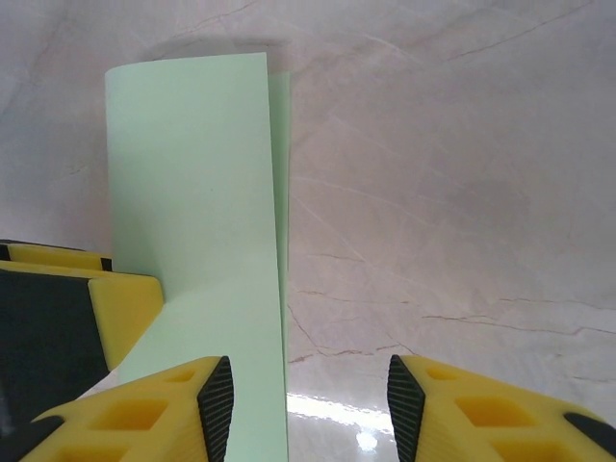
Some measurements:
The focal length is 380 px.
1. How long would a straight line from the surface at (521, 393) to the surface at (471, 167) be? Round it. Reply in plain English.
Somewhere around 9 cm.
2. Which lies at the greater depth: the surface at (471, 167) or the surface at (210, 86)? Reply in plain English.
The surface at (210, 86).
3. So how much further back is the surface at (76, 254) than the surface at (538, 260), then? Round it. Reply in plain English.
Around 6 cm deeper.
